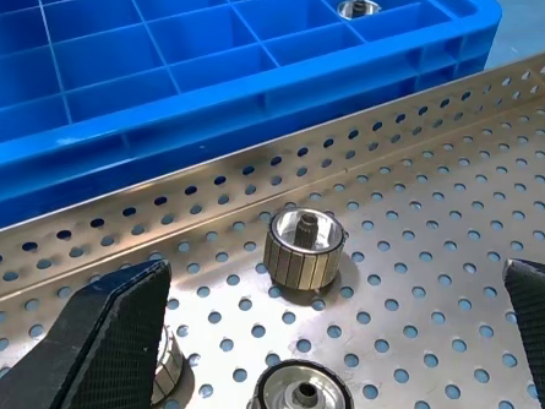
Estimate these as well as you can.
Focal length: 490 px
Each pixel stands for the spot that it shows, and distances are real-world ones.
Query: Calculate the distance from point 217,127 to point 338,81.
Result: ~2.6 inches
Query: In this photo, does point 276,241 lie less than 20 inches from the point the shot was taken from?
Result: yep
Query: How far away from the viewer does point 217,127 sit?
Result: ~9.3 inches
